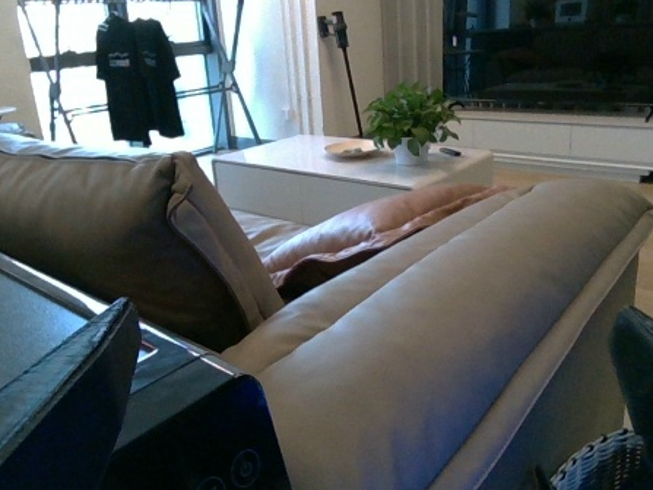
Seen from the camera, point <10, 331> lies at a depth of 15.4 in.
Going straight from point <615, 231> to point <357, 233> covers 17.9 in.
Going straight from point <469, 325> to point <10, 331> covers 17.9 in.
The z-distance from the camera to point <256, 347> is 24.8 in.
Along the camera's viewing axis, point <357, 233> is 44.2 in out.
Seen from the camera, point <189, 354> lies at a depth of 13.2 in.
